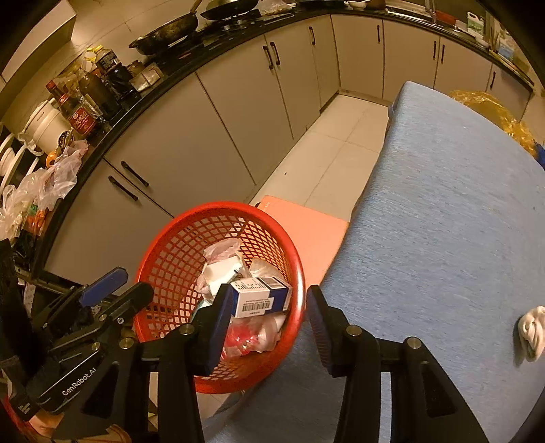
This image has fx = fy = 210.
Operator: What's farther from the viewpoint: the surface at [300, 360] or the surface at [93, 236]? Answer in JSON.
Robot: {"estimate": "surface at [93, 236]"}
Operator: Of the two, the surface at [212, 310] and the surface at [253, 157], which is closest to the camera? Answer in JSON.
Robot: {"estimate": "surface at [212, 310]"}
Operator: what is distance of the surface at [377, 141] to the camera
I need it in inches. Answer in JSON.
Robot: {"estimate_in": 42.7}
